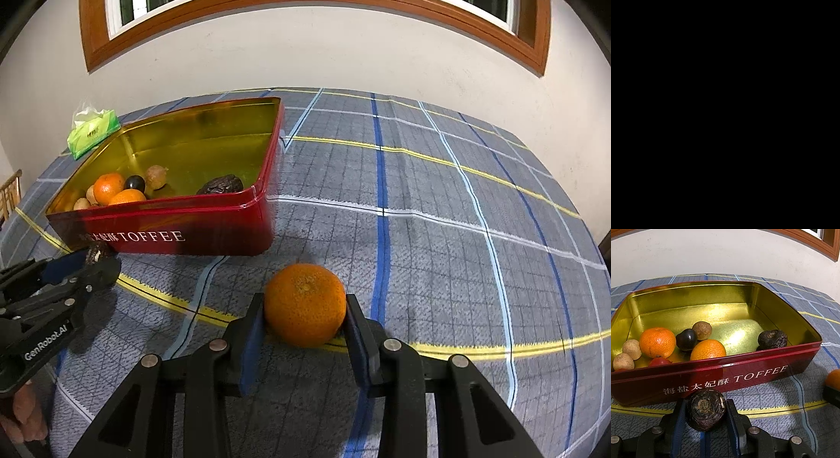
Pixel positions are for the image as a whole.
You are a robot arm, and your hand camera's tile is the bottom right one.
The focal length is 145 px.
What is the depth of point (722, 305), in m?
0.251
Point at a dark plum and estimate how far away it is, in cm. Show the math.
Position in the image: (687, 339)
Endpoints: (678, 347), (696, 334)
Size in the image = √((696 - 678)² + (347 - 334)²) = 22 px
Actual size ≈ 2.5 cm
Depth = focal length · actual size / size in the image = 145 · 2.5 / 22 = 16.5 cm
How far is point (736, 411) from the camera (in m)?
0.096
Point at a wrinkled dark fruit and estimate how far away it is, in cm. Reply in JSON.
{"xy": [772, 339], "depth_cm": 15.8}
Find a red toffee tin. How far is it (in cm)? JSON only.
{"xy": [750, 376], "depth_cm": 12.7}
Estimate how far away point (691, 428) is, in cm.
11.5
